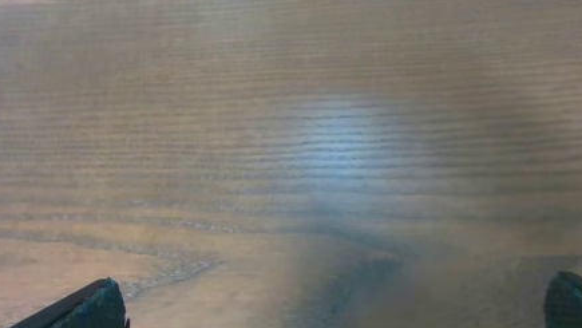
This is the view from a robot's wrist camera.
**Question:** Find the depth of the point at (83, 20). Measure in centimeters. No need to be exact. Answer in JSON.
**Answer:** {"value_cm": 29}

**Question:** Find the depth of the point at (510, 145). Measure in centimeters. No need to be exact. Answer in JSON.
**Answer:** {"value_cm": 21}

**Question:** Find the depth of the point at (402, 101). Measure in centimeters. No need to be exact. Answer in JSON.
**Answer:** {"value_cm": 23}

**Question:** Find the depth of the point at (252, 39). Measure in centimeters. No need to be exact. Answer in JSON.
**Answer:** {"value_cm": 26}

**Question:** Find the depth of the point at (125, 99). Measure in centimeters. No need to be exact. Answer in JSON.
**Answer:** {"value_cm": 25}

